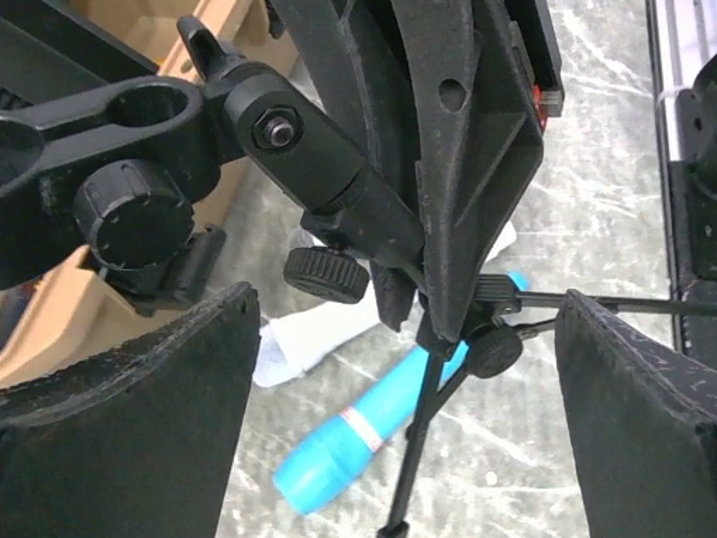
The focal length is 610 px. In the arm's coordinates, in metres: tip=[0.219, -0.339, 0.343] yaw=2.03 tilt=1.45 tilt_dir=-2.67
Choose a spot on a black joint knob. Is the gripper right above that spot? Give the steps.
Black joint knob: at (321, 272)
Spot straight below the gripper: (436, 418)
Gap right in the picture ≈ -0.022 m
Gap up in the picture ≈ 0.008 m
Picture right, in the arm's axes = (cos(yaw), sin(yaw)) = (cos(2.03), sin(2.03)) = (-0.443, 0.896)
Picture up, in the arm's axes = (-sin(yaw), cos(yaw)) = (-0.896, -0.443)
Move = gap right × picture right + gap up × picture up = -0.022 × (-0.443, 0.896) + 0.008 × (-0.896, -0.443) = (0.003, -0.023) m
Target = tip + move = (0.219, -0.339) + (0.003, -0.023) = (0.222, -0.362) m
Length of the move = √(0.003² + (-0.023)²) = 0.023 m
Lined up (within 0.02 m)? 0.023 ≥ 0.02, so no
